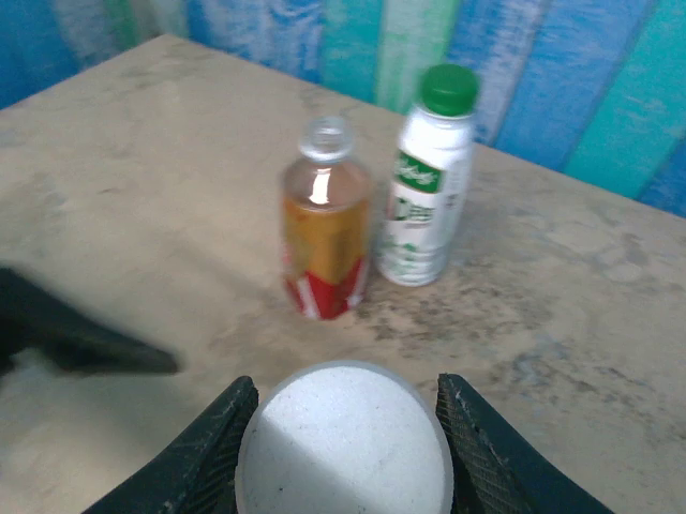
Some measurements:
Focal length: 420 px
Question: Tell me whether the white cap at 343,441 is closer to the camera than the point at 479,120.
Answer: Yep

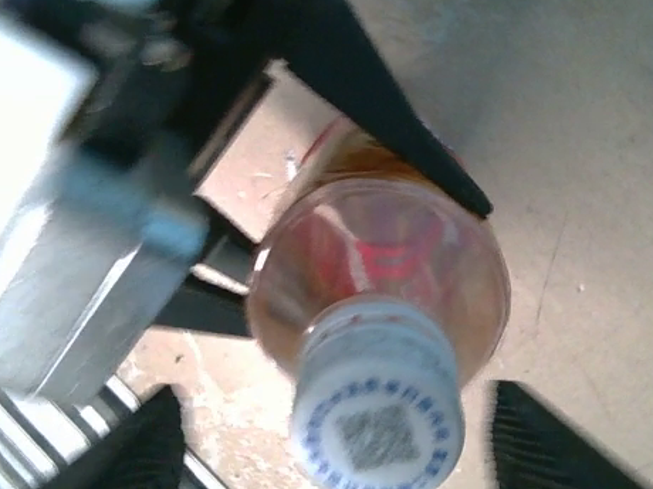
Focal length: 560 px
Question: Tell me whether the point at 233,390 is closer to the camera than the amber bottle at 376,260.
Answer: Nope

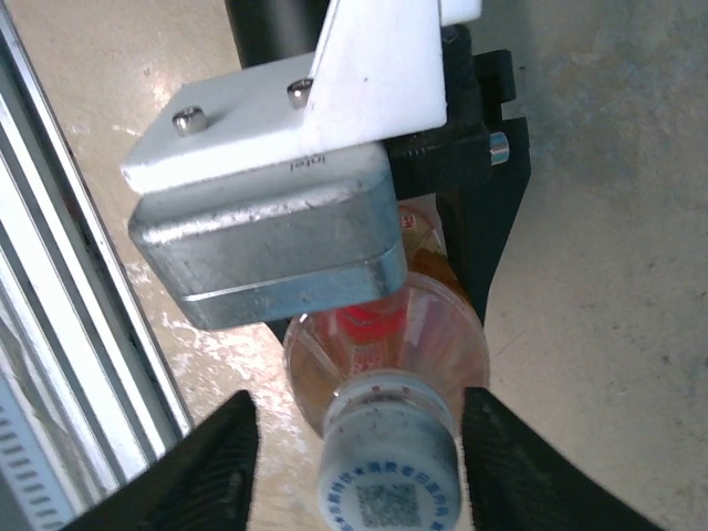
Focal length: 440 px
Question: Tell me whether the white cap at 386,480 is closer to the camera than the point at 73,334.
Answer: Yep

